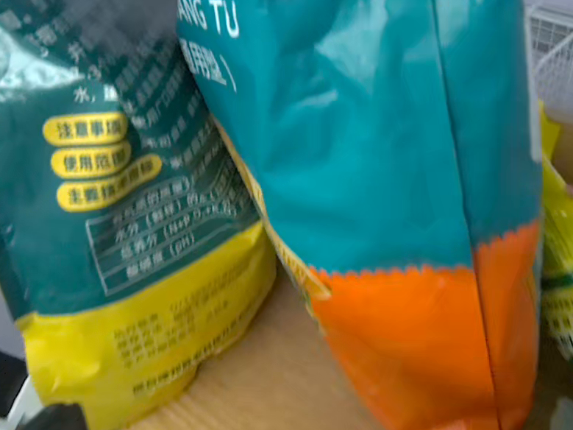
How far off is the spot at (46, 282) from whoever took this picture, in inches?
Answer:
About 7.3 inches.
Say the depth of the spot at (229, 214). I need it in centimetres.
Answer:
About 20.6 centimetres.
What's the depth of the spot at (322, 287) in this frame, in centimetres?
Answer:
About 15.6 centimetres.
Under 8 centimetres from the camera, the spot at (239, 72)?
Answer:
No.
